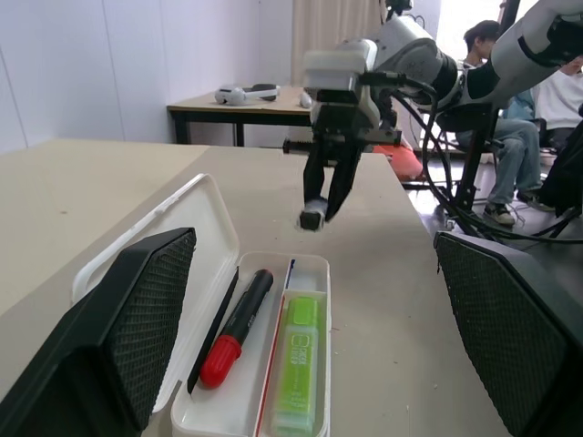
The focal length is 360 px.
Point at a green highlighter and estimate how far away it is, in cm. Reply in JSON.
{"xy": [294, 409], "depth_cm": 20.5}
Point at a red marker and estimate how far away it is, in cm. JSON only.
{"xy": [225, 350], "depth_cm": 23.4}
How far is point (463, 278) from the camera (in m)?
0.087
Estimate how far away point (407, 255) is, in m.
0.383
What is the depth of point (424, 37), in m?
0.363
